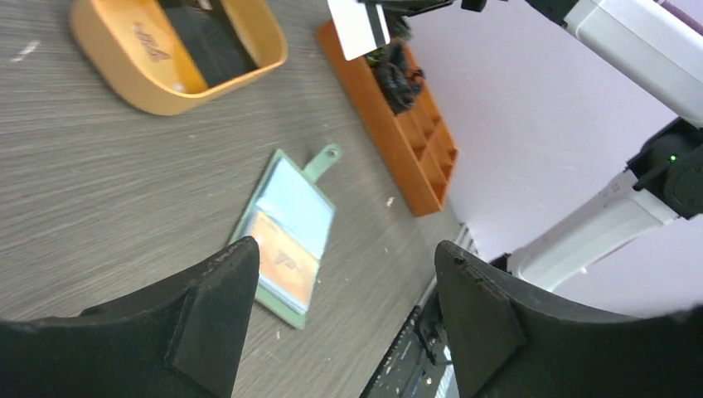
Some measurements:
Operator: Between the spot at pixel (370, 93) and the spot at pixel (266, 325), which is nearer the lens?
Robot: the spot at pixel (266, 325)
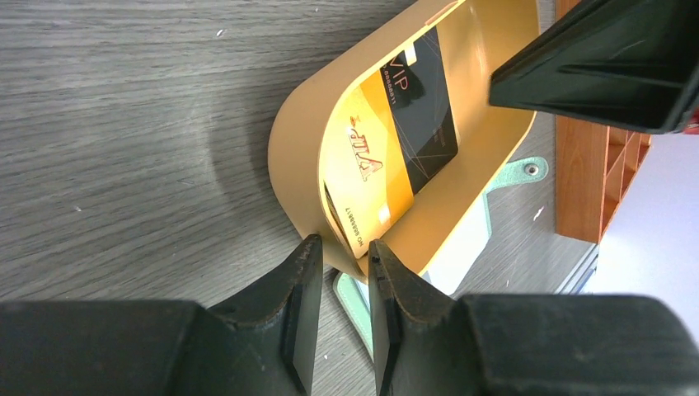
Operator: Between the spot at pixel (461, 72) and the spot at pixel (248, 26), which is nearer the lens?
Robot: the spot at pixel (248, 26)
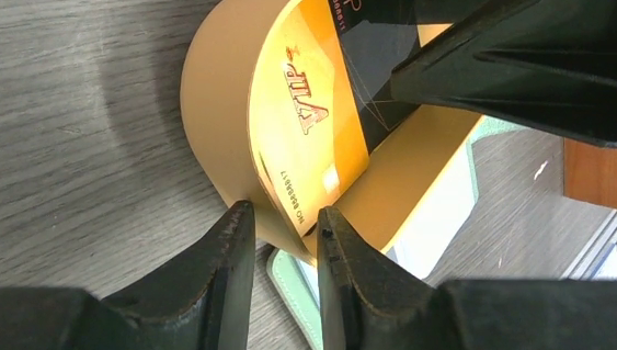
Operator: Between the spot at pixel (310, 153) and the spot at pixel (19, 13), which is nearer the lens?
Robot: the spot at pixel (19, 13)
